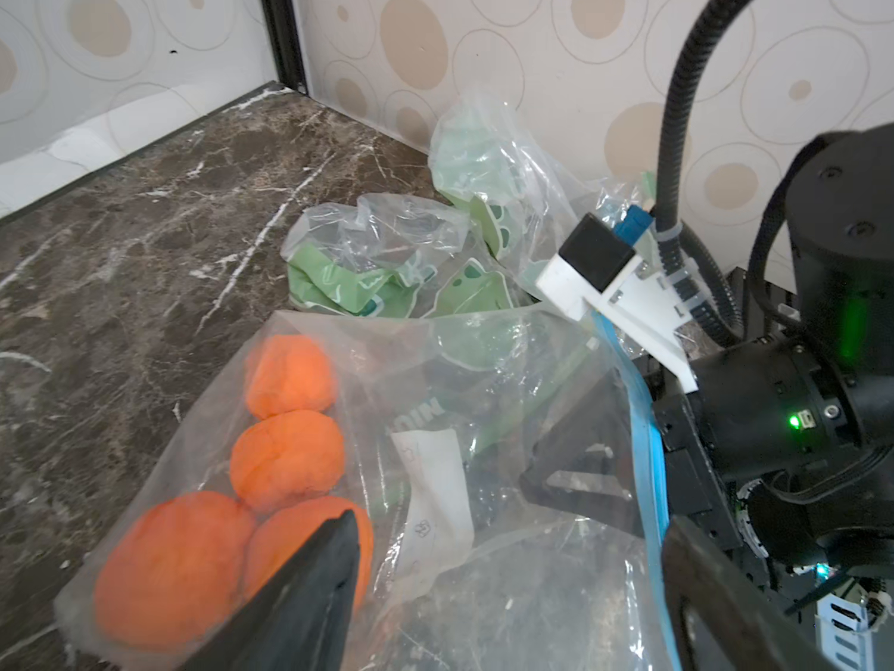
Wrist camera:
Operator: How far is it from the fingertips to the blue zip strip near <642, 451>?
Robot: 102 millimeters
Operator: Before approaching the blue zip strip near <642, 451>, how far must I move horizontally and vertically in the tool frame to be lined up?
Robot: right: 61 millimeters / down: 43 millimeters
